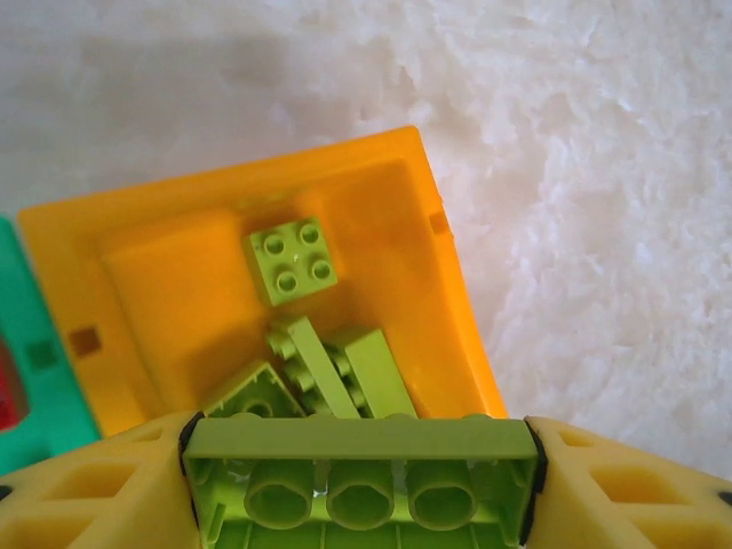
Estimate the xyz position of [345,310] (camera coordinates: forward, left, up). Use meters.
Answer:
(0.216, 0.006, -0.015)

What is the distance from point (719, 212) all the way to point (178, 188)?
0.428 meters

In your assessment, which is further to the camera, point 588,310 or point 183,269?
point 588,310

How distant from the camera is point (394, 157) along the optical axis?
0.495 ft

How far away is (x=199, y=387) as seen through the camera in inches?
7.55

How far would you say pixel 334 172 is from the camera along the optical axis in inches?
5.60

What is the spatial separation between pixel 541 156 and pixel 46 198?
0.877 ft

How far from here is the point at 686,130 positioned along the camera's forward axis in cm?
35.2

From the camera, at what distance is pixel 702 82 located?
36.3cm

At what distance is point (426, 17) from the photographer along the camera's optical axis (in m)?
0.250

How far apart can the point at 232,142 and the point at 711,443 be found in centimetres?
41.9

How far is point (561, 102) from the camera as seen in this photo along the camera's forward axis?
11.56 inches

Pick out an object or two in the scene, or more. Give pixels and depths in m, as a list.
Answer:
- long lime green brick (361,502): 0.085 m

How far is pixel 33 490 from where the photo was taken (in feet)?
0.211

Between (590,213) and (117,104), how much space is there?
285mm

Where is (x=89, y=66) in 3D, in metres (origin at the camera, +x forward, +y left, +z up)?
(0.181, 0.109, 0.086)

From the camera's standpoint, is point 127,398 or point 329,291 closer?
point 127,398
